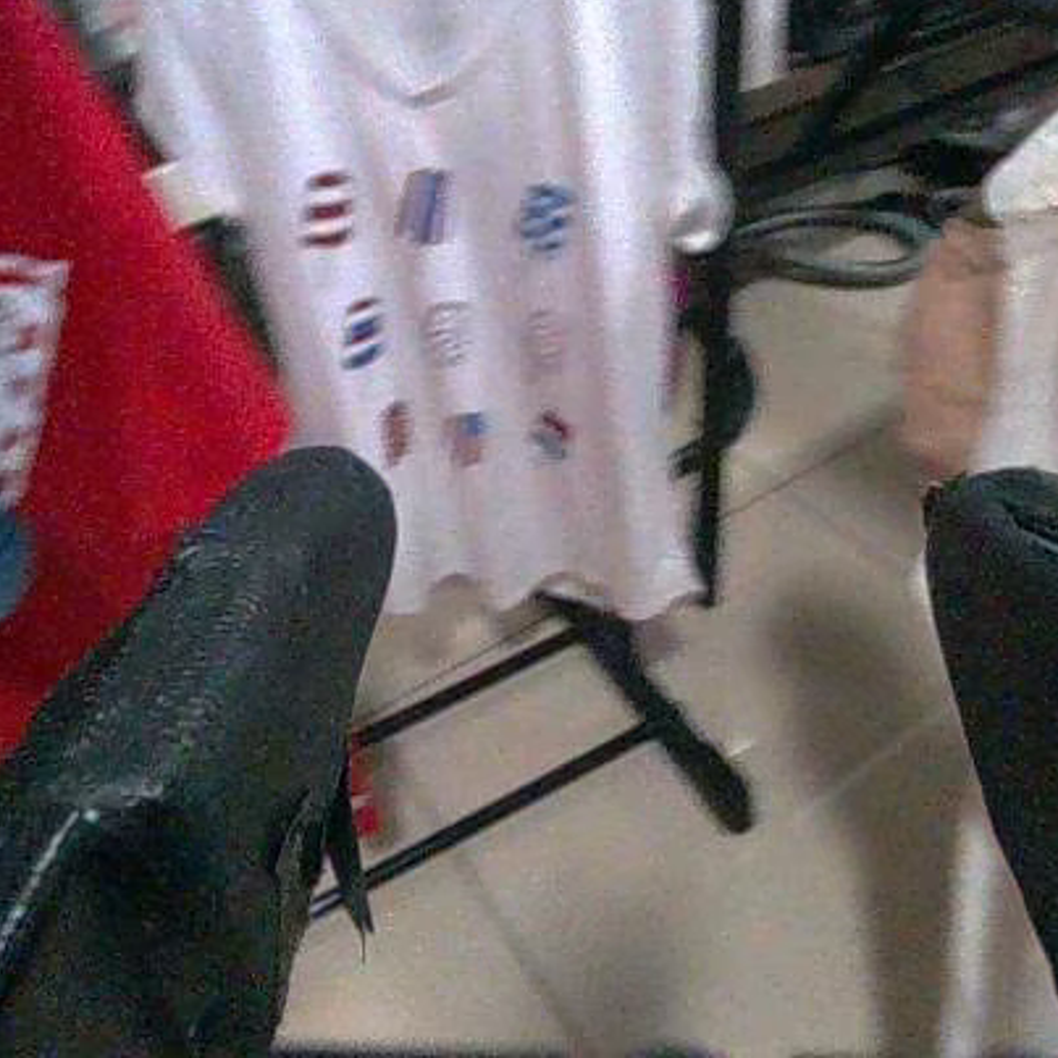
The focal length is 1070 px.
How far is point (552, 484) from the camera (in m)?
0.862
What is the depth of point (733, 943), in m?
0.906
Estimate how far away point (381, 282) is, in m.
0.776
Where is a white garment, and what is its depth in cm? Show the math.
Pixel: (452, 137)
Edges: (251, 225), (725, 202)
Size in pixels = sqrt((725 - 251)**2 + (225 - 202)**2) = 475 px
True size ~ 33.1 cm
Depth = focal length * true size / size in pixels = 1070 * 33.1 / 475 = 74.6 cm
